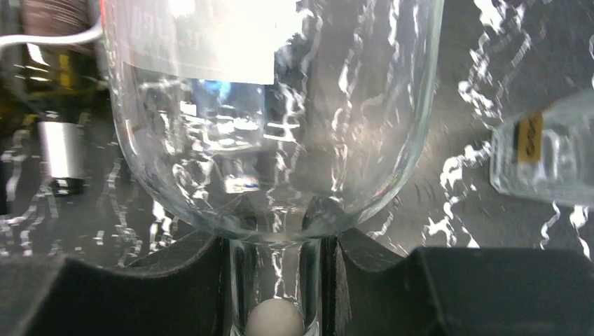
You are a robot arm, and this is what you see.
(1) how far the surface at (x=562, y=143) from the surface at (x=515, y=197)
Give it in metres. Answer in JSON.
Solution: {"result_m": 0.103}
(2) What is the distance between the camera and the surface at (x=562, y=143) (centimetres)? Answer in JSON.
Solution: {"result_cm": 17.3}
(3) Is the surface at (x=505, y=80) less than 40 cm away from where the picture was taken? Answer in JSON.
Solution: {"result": true}
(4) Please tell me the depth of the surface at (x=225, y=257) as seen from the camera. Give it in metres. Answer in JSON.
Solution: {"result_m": 0.099}
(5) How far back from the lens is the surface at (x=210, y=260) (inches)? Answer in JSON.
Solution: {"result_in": 3.2}
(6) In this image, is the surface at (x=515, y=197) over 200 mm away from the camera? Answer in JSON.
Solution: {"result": true}
